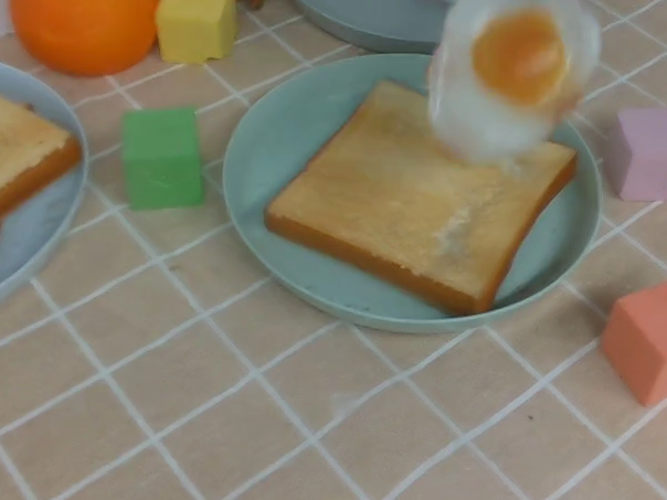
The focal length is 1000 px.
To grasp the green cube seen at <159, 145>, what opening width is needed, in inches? roughly 1.4 in
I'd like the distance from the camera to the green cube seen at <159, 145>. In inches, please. About 19.0 in.
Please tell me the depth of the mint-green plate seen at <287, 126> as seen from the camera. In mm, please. Maybe 547 mm.
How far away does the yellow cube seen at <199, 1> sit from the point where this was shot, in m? 0.559 m or so.
